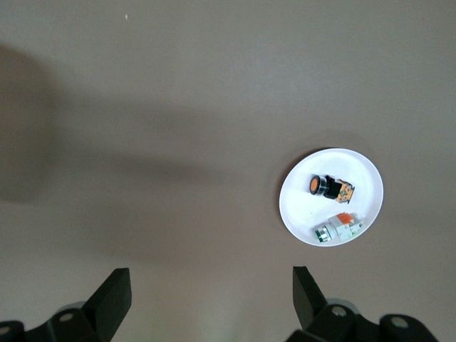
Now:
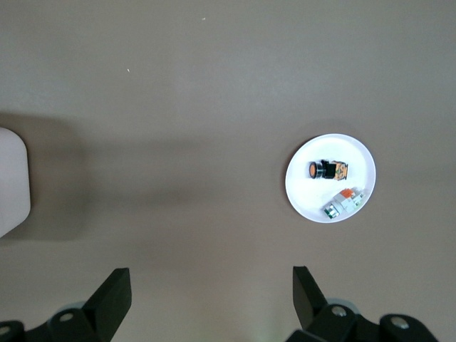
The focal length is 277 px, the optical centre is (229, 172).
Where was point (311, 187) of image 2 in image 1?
[307, 203]
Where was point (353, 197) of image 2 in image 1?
[351, 224]
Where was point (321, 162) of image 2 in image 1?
[326, 177]
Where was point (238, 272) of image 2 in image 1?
[204, 277]
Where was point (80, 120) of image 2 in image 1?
[56, 64]
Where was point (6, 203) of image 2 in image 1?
out of view
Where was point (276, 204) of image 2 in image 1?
[264, 212]
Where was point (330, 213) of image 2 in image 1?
[321, 236]
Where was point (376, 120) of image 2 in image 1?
[397, 145]
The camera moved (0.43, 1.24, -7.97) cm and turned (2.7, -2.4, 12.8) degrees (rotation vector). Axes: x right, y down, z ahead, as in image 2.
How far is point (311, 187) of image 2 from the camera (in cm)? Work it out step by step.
In image 1: (307, 203)
Lens distortion: small
Corrected for the turn = (307, 203) rotated by (-2.7, 2.4, -12.8) degrees = (327, 197)
Parallax in x = 327 - 311 = 16 px
Pixels from centre = 327 - 229 = 98 px
Depth = (focal length * move right - pixels from centre * move ahead) / parallax = (277 * 0.43 - 98 * (-7.97)) / 16 = (119.11 - (-781.06)) / 16 = 900.17 / 16 = 56.3 cm
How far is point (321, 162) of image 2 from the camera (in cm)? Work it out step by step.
In image 1: (326, 177)
Lens distortion: small
Corrected for the turn = (326, 177) rotated by (-2.7, 2.4, -12.8) degrees = (339, 167)
Parallax in x = 339 - 321 = 18 px
Pixels from centre = 339 - 229 = 110 px
Depth = (focal length * move right - pixels from centre * move ahead) / parallax = (277 * 0.43 - 110 * (-7.97)) / 18 = (119.11 - (-876.7)) / 18 = 995.81 / 18 = 55.3 cm
